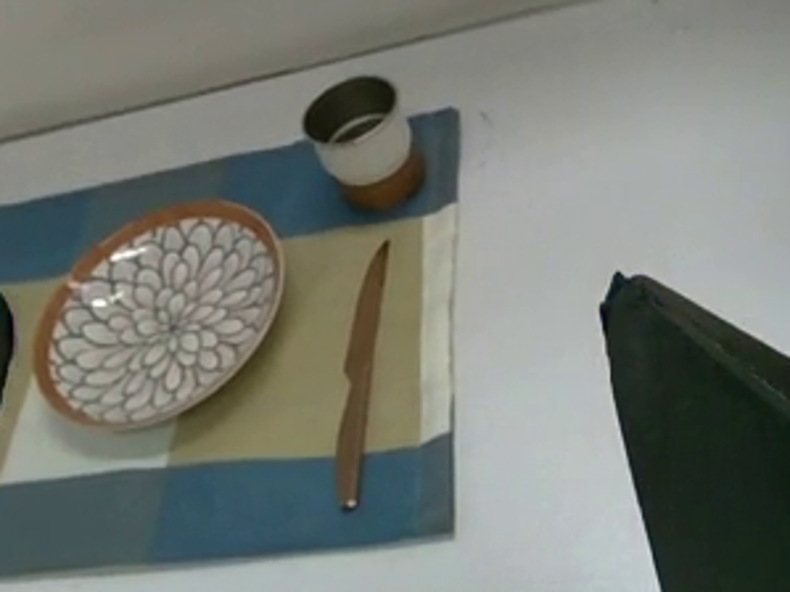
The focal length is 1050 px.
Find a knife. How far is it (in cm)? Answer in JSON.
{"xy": [368, 313], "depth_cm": 73.7}
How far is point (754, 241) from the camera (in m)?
0.671
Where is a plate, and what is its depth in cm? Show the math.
Position in the image: (162, 313)
Edge pixels: (43, 388), (276, 243)
Apparent span = sqrt((276 - 43)**2 + (388 - 243)**2) = 274 px
True span ~ 20.1 cm
Depth = focal length * true span / apparent span = 1050 * 20.1 / 274 = 77.0 cm
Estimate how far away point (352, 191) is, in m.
0.797
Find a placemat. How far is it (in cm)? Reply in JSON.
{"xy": [233, 479], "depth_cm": 67.8}
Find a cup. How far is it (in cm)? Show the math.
Position in the image: (355, 122)
Edge pixels: (336, 84), (397, 205)
Apparent span = sqrt((397 - 336)**2 + (205 - 84)**2) = 136 px
True span ~ 10.2 cm
Depth = focal length * true span / apparent span = 1050 * 10.2 / 136 = 78.8 cm
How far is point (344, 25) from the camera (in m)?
0.971
